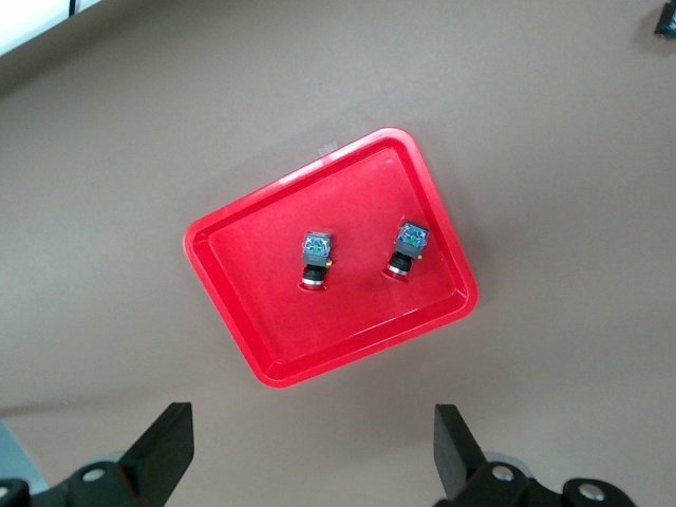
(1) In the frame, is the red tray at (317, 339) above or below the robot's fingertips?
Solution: above
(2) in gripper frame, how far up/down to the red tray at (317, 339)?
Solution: down by 0.092 metres
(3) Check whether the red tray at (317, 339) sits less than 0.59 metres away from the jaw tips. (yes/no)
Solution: yes
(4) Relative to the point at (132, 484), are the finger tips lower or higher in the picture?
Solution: higher
